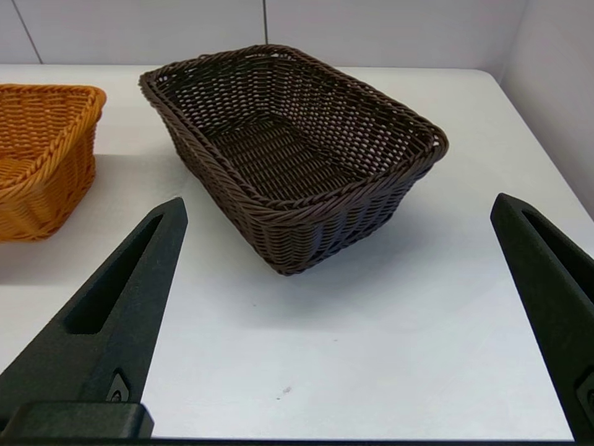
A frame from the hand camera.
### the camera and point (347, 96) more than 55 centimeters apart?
No.

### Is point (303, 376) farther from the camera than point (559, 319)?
Yes.

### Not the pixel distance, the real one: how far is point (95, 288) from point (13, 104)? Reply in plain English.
That's roughly 46.7 centimeters.

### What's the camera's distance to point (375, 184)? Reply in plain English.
It's about 28.4 centimeters away.

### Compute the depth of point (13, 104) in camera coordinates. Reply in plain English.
The depth is 44.1 centimeters.

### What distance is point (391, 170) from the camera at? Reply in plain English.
I'd estimate 30.0 centimeters.

